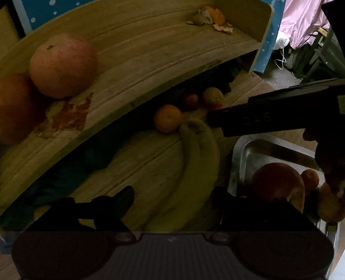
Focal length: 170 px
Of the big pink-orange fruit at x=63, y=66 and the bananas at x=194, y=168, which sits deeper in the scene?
The bananas.
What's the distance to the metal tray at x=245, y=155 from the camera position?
0.179 meters.
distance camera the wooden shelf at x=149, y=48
0.172 meters.
